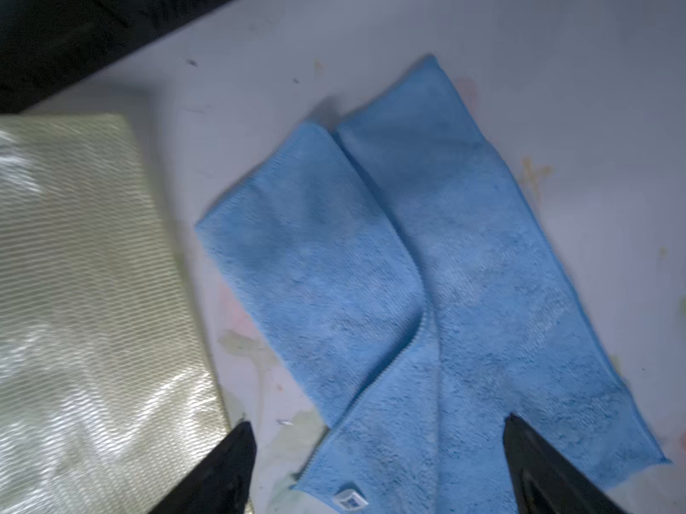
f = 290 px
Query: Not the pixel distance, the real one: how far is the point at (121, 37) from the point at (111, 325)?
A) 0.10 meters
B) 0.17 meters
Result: B)
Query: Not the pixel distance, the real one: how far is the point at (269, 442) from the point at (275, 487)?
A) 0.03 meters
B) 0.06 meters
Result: A)
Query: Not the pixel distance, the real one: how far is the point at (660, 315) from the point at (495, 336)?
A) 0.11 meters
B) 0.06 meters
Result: A)
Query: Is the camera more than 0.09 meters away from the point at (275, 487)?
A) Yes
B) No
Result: A)
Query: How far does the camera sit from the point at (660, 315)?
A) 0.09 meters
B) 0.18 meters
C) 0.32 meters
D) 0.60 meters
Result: B)
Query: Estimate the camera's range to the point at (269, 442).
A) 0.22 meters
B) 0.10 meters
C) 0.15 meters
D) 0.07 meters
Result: A)
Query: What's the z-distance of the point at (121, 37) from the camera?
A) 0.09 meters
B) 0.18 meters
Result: B)
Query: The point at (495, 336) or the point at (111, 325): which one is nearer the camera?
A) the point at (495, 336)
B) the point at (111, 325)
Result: A)
